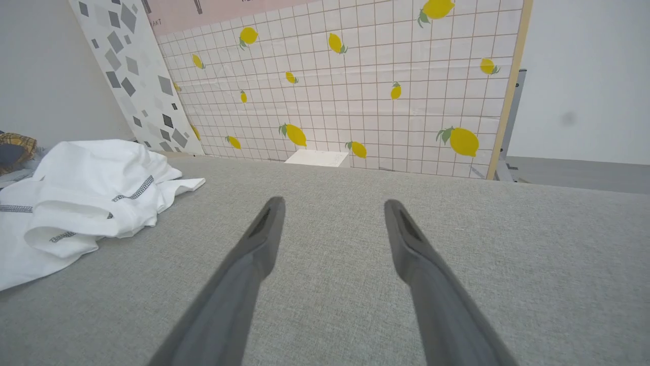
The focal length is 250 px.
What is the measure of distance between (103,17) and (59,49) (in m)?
0.300

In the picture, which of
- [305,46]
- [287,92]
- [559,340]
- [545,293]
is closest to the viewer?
[559,340]

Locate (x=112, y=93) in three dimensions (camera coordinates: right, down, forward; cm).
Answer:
(-115.0, -48.3, 132.5)

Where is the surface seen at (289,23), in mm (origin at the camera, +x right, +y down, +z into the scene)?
(-104, -489, 763)

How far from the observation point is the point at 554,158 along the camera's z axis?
2.668ft

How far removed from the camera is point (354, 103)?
0.818 m

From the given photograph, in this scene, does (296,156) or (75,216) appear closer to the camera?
(75,216)

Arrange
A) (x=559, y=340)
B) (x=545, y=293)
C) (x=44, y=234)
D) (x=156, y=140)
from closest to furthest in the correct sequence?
1. (x=559, y=340)
2. (x=545, y=293)
3. (x=44, y=234)
4. (x=156, y=140)

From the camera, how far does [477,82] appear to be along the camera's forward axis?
646 millimetres

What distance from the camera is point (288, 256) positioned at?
226mm

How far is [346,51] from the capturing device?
74.3cm

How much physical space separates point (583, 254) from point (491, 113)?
1.957 feet

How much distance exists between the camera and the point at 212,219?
0.970 ft

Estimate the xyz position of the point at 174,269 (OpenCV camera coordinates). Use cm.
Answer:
(-14.1, 8.3, 23.4)

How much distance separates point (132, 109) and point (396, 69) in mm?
1379

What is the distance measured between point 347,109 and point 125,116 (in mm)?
1327

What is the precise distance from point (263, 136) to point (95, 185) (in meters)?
0.784

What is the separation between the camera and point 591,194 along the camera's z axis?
25.7cm

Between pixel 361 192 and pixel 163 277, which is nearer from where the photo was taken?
pixel 163 277

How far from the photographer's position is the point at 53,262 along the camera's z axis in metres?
0.259

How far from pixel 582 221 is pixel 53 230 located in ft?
1.742

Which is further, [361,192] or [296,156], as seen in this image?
[296,156]

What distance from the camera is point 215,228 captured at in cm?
28.0
